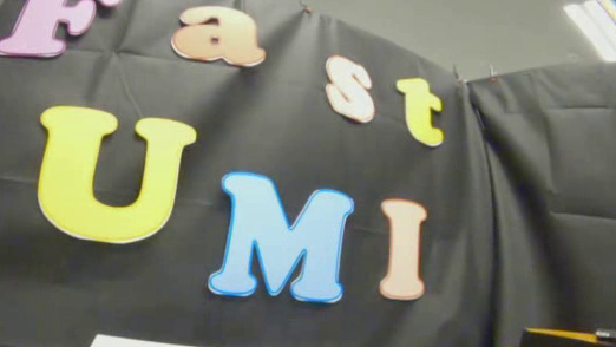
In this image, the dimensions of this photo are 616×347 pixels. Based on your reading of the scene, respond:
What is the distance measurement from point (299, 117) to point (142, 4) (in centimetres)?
58.0

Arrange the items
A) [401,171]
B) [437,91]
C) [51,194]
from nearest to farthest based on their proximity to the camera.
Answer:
[51,194] < [401,171] < [437,91]

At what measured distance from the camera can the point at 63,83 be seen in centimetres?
74.8

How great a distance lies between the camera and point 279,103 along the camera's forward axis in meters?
1.018

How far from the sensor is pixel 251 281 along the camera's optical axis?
842mm

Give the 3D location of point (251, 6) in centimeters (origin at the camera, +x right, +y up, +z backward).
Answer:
(-11.4, 61.1, -110.8)

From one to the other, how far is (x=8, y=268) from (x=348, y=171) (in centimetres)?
89.3

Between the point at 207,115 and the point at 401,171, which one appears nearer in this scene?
the point at 207,115

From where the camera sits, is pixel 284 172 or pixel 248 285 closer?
pixel 248 285

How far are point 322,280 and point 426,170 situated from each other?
22.07 inches

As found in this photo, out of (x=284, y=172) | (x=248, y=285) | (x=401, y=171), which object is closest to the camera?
(x=248, y=285)

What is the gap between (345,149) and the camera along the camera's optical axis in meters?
1.077

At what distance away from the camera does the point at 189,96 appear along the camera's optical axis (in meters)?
0.915

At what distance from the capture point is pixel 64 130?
716 mm

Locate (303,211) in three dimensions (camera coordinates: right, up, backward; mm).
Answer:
(-11, -108, -958)

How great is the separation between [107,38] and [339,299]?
98.3cm

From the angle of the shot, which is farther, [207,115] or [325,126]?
[325,126]

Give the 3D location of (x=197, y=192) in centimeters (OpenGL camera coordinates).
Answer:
(-25.1, -4.9, -83.5)

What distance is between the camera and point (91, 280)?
643mm

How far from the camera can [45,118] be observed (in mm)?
697

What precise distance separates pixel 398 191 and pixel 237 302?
0.611 meters

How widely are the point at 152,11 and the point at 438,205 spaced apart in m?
1.068

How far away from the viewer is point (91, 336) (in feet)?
1.981
